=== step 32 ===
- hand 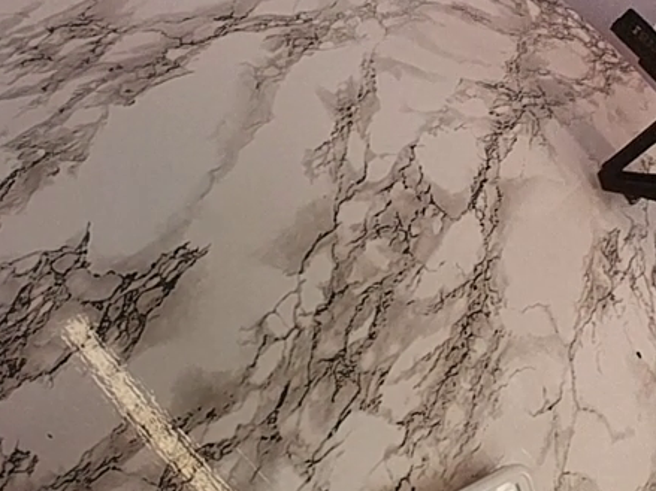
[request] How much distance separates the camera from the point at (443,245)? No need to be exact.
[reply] 28 cm from the camera.
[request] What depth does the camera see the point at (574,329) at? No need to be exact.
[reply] About 29 cm from the camera.
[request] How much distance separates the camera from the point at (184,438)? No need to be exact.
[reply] Roughly 19 cm from the viewpoint.
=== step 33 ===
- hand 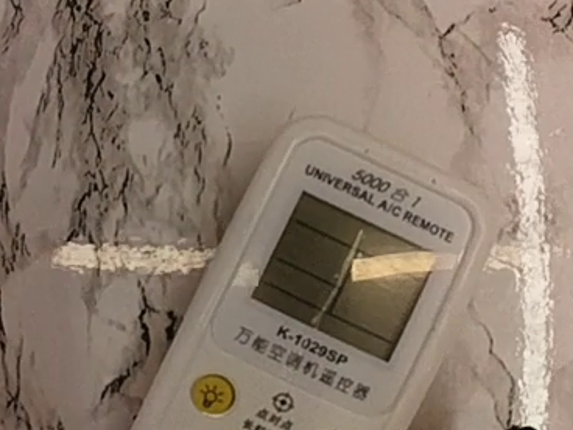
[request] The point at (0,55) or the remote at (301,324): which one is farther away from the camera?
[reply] The point at (0,55) is further away.
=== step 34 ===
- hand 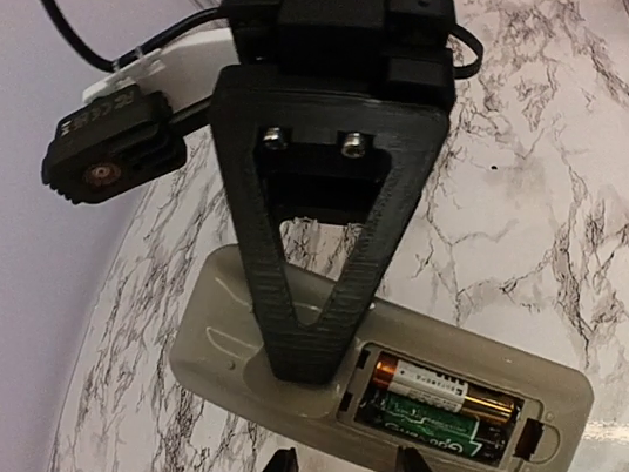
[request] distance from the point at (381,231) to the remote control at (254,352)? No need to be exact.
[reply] Somewhere around 5 cm.
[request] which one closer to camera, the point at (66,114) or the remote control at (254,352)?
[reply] It looks like the remote control at (254,352) is nearer.
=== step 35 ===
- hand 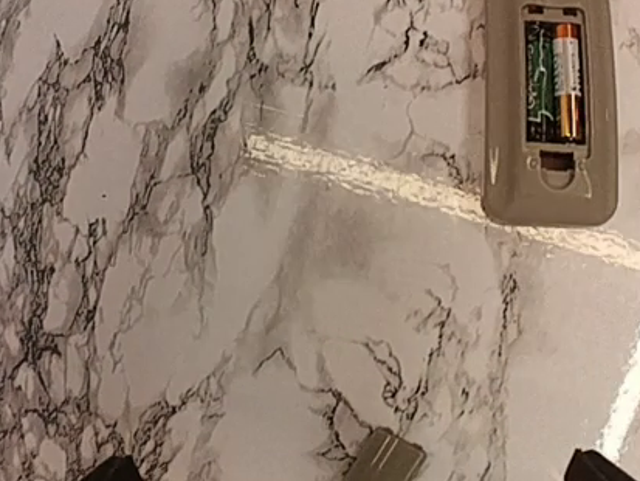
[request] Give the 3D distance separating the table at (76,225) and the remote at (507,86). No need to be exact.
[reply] Somewhere around 20 cm.
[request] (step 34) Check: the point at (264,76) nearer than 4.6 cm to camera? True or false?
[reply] false
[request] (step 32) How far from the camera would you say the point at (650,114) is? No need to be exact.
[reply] About 47 cm.
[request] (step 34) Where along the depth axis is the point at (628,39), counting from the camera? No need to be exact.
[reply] Approximately 28 cm.
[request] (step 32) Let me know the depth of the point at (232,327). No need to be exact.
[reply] About 22 cm from the camera.
